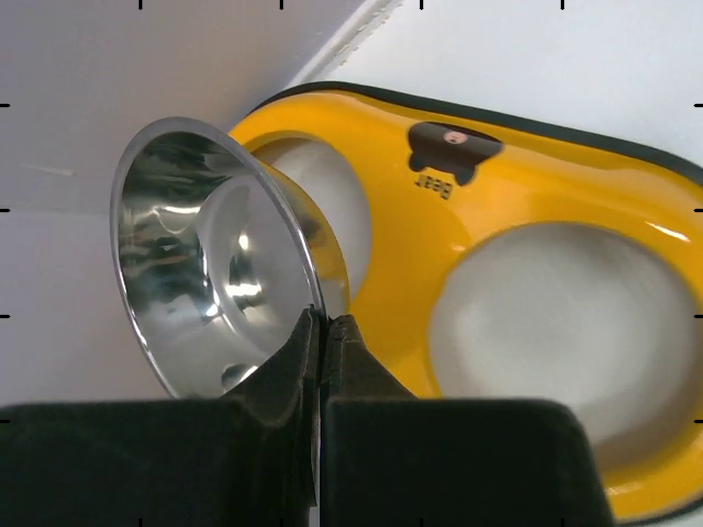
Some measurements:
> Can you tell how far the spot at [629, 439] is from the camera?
Roughly 22.5 cm.
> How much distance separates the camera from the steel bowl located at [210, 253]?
Roughly 20.4 cm.
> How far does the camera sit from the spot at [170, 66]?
Roughly 25.3 cm.
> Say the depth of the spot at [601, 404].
Roughly 23.5 cm.
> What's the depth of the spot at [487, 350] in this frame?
Roughly 25.7 cm.
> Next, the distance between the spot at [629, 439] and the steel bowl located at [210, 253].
Roughly 23.7 cm.
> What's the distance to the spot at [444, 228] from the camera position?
Roughly 21.9 cm.
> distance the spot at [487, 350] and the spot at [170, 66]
Roughly 25.4 cm.
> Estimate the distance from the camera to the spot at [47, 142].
Roughly 25.4 cm.
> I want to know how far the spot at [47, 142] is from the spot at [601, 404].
Roughly 35.3 cm.
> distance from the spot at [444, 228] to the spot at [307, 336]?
Roughly 12.5 cm.
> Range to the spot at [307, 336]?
Roughly 11.6 cm.
